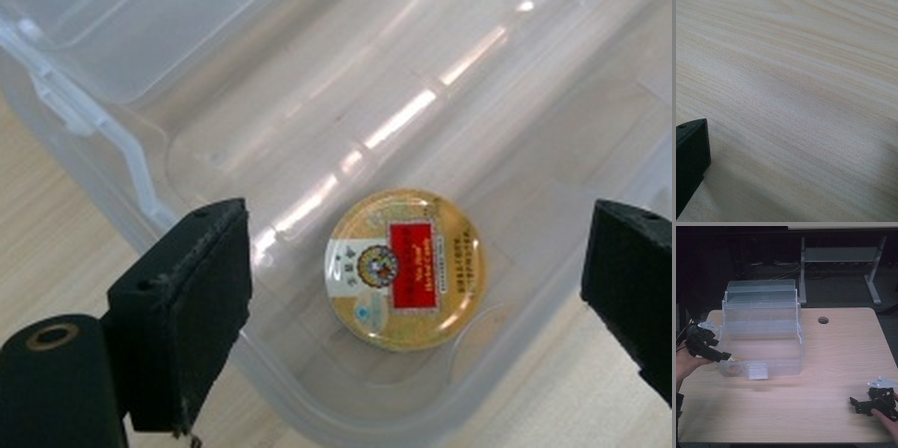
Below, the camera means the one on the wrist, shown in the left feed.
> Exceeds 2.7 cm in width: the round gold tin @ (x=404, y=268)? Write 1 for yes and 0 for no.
1
